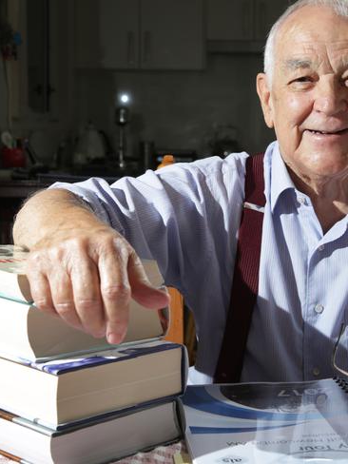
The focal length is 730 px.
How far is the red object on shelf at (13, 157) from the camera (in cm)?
396.3
